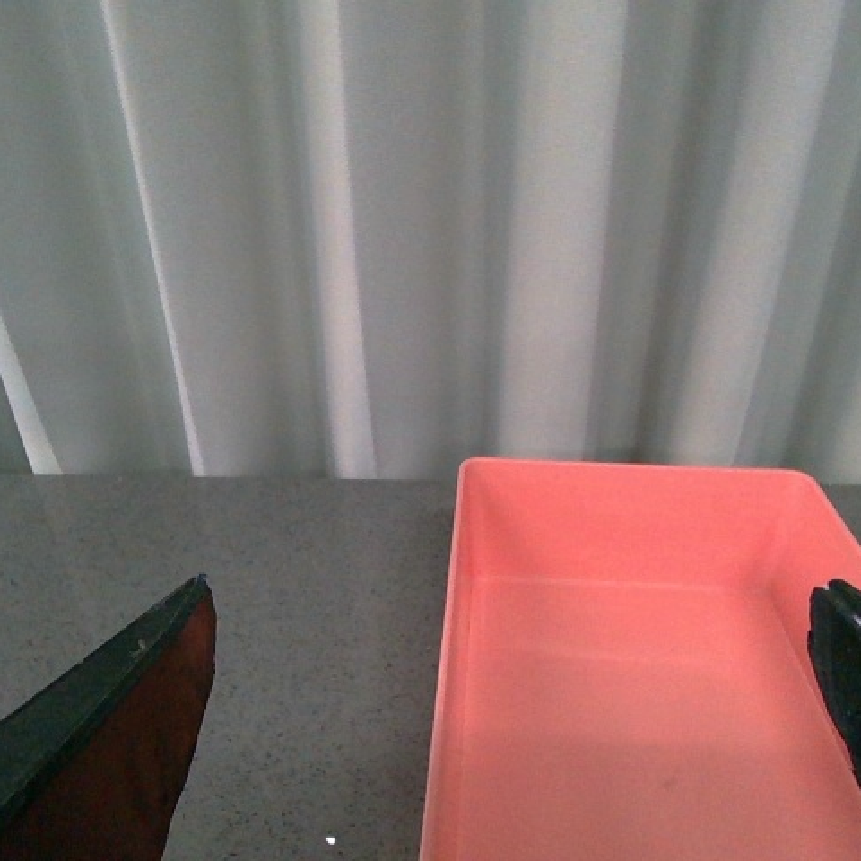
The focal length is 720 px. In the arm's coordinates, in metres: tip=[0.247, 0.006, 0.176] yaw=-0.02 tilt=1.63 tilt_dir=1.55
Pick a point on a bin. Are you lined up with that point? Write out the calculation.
Bin: at (639, 666)
Spot straight below the gripper: below the picture
Offset right in the picture ≈ 0.114 m
Offset up in the picture ≈ 0.276 m
Picture right, in the arm's axes = (cos(yaw), sin(yaw)) = (cos(-0.02), sin(-0.02)) = (1.000, -0.020)
Picture up, in the arm's axes = (-sin(yaw), cos(yaw)) = (0.020, 1.000)
Move = offset right · picture right + offset up · picture up = 0.114 · (1.000, -0.020) + 0.276 · (0.020, 1.000) = (0.120, 0.274) m
New position = tip + move = (0.247, 0.006) + (0.120, 0.274) = (0.367, 0.280) m
Length of the move = √(0.120² + 0.274²) = 0.299 m
Lined up (within 0.02 m)? 0.299 ≥ 0.02, so no
